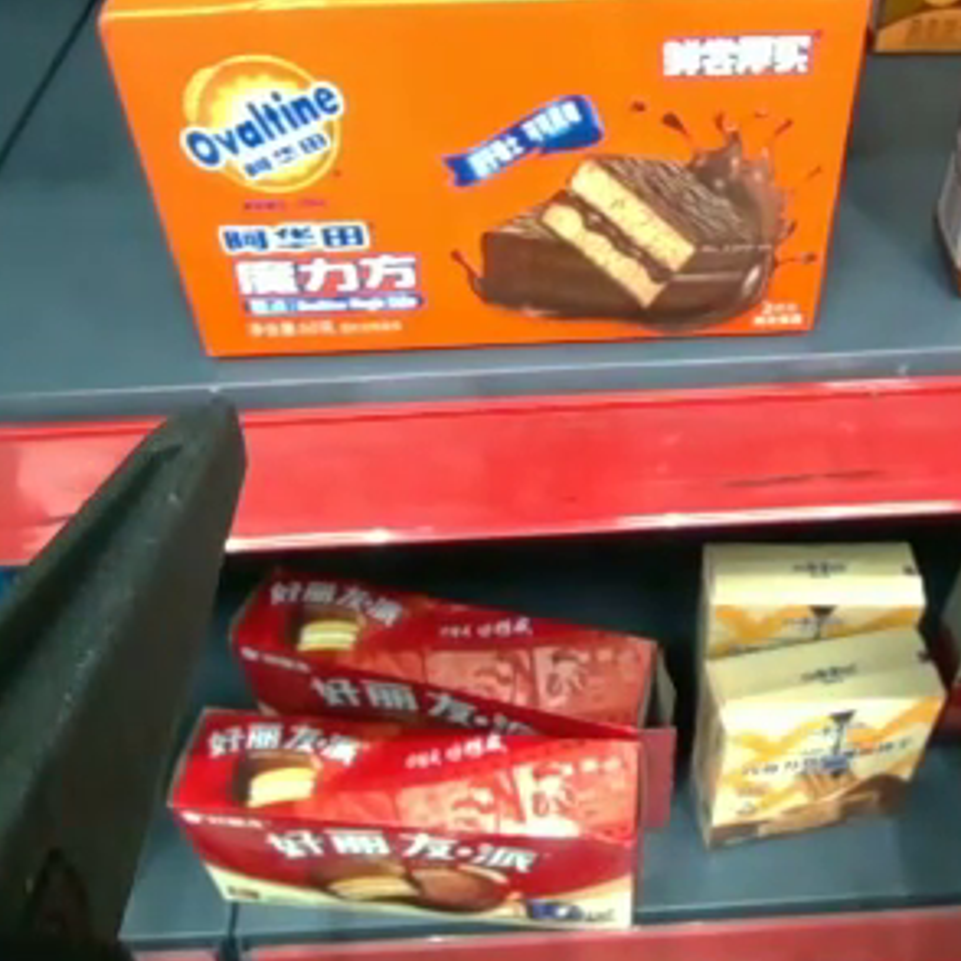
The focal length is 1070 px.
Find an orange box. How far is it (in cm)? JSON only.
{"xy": [495, 135], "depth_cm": 25.3}
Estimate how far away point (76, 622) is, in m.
0.086
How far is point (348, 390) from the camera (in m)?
0.288
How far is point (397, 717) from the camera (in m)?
0.605
